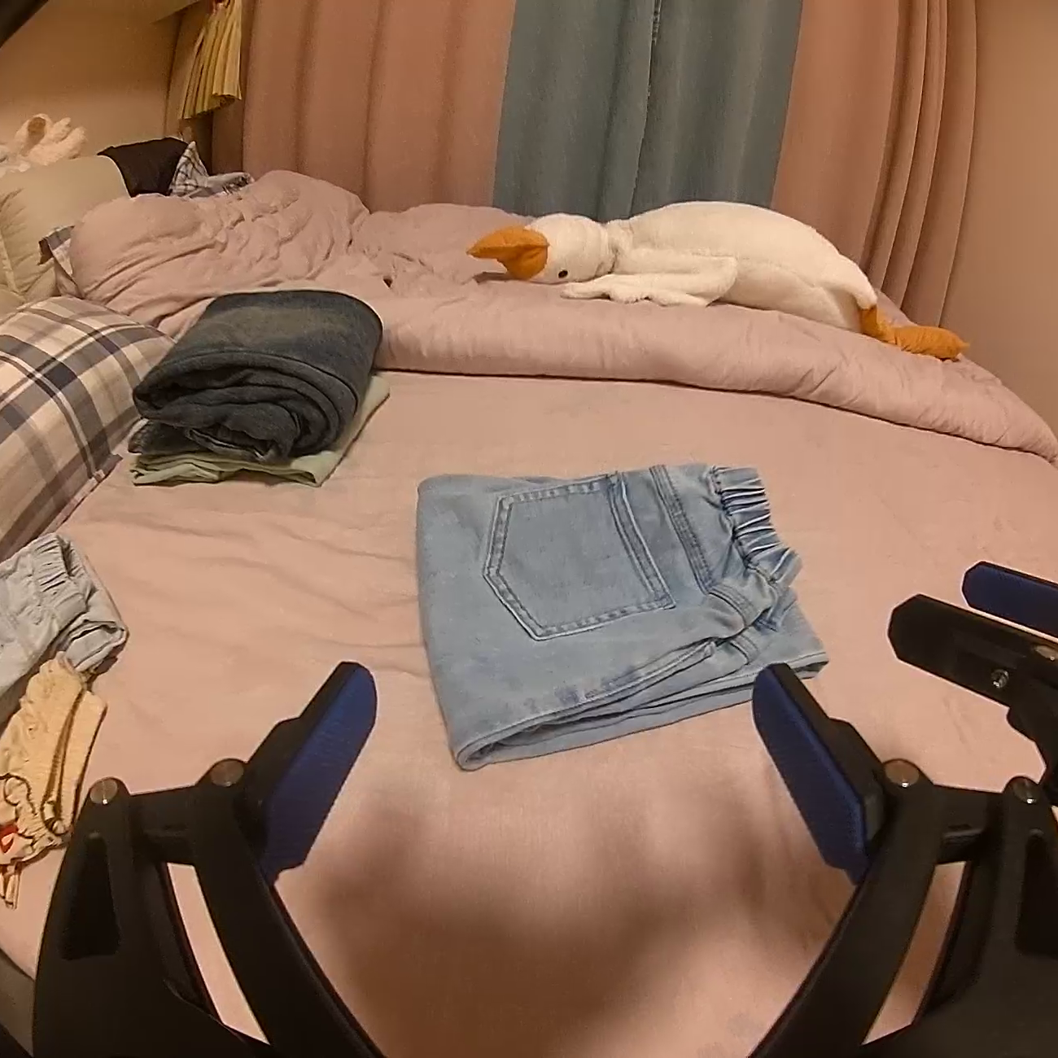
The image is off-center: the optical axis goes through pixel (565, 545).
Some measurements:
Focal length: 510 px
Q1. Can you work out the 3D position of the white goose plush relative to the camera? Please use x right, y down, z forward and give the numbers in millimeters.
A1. (172, -426, 658)

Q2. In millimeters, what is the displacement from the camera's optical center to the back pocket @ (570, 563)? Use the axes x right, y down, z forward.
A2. (1, 15, 291)

